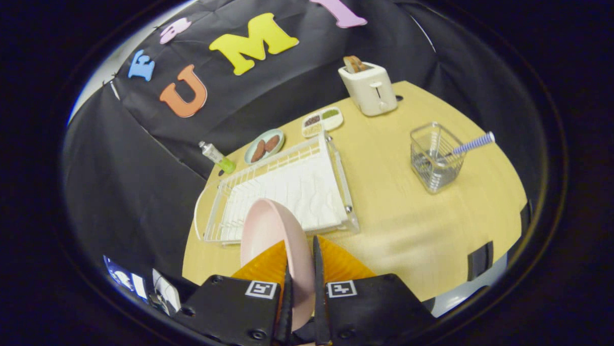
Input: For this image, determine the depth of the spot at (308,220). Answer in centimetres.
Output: 31.1 centimetres from the camera.
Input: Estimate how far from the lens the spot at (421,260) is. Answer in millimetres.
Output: 158 millimetres from the camera.
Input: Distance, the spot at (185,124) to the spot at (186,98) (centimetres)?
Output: Estimated: 18.0 centimetres.
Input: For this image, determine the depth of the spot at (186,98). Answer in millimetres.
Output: The camera is 572 millimetres from the spot at (186,98).
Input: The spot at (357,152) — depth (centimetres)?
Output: Depth: 39.5 centimetres.
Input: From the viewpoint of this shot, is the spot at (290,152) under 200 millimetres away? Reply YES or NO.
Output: NO
